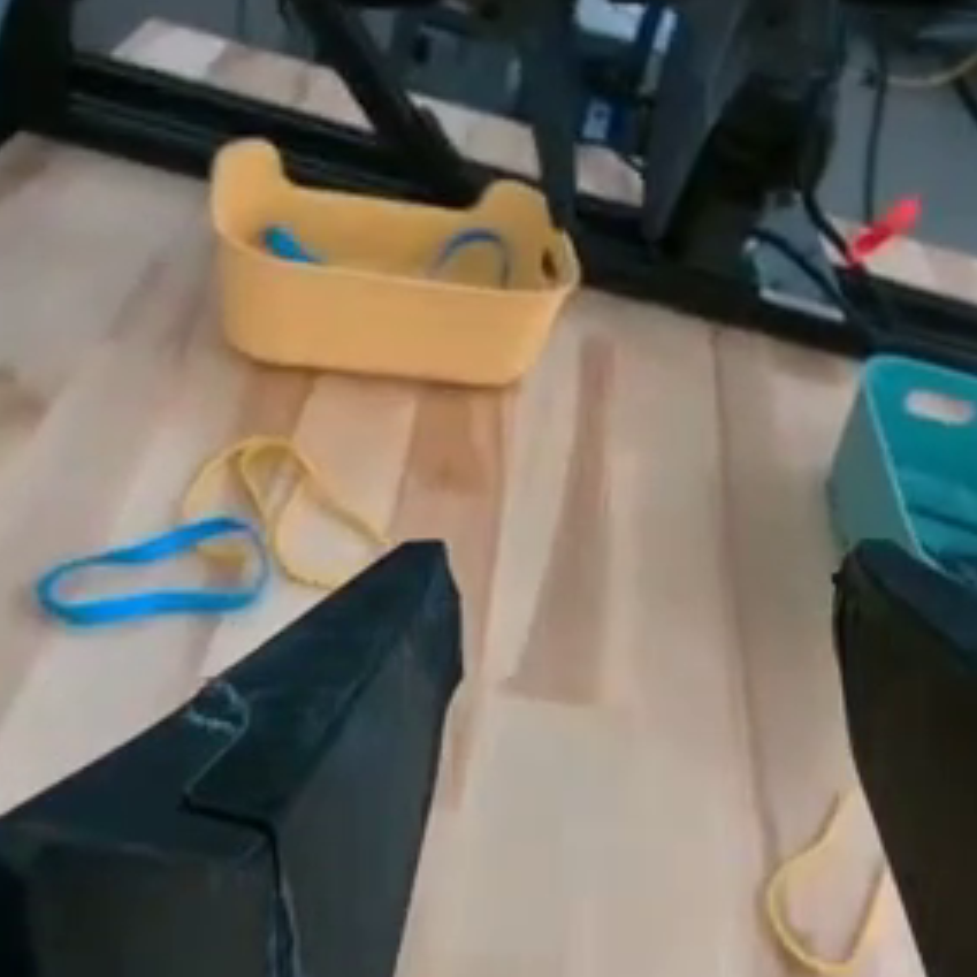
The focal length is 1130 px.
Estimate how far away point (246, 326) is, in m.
0.46
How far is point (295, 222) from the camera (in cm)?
53.1
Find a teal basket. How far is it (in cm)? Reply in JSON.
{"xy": [951, 447], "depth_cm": 52.9}
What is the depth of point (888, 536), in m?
0.42
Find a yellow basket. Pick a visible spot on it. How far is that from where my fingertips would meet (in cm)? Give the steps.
Where the fingertips would meet: at (661, 601), depth ≈ 10.9 cm
Yellow basket: at (374, 312), depth ≈ 46.3 cm
Ahead = object depth - fingertip depth = 46.3 - 10.9 = 35.4 cm
Right of the fingertips ≈ -8.4 cm
Down from the fingertips ≈ -5.9 cm
Distance = sqrt(ahead^2 + right^2 + down^2) = sqrt(35.4^2 + (-8.4)^2 + (-5.9)^2) = 36.9 cm
